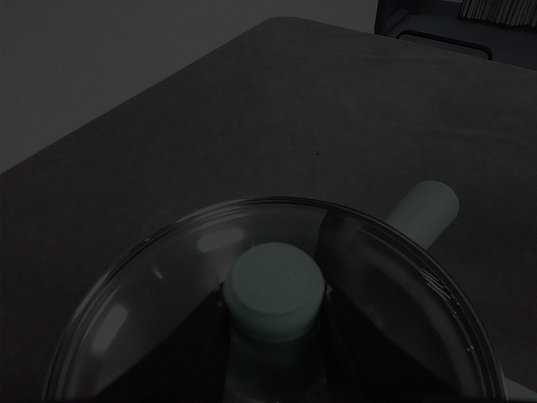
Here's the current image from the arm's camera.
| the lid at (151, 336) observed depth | 0.172 m |
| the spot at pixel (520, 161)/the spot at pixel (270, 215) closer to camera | The spot at pixel (270, 215) |
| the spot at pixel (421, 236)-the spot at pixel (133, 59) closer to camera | The spot at pixel (421, 236) |
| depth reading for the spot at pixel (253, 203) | 0.206 m |
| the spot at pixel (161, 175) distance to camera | 0.428 m |
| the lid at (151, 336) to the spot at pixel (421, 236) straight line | 0.153 m |
